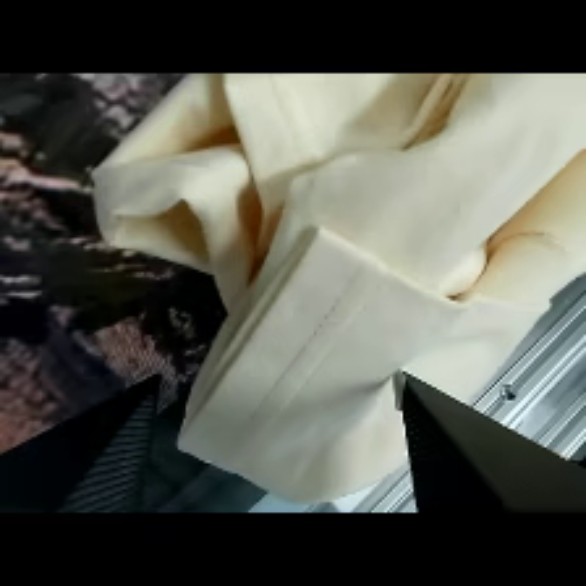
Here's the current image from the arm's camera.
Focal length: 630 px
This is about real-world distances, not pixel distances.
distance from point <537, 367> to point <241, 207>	0.287 m.
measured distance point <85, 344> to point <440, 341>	0.101 m.
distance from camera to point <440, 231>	0.146 m.
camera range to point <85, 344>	0.182 m.
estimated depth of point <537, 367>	0.379 m.
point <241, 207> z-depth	0.154 m.
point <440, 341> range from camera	0.171 m.
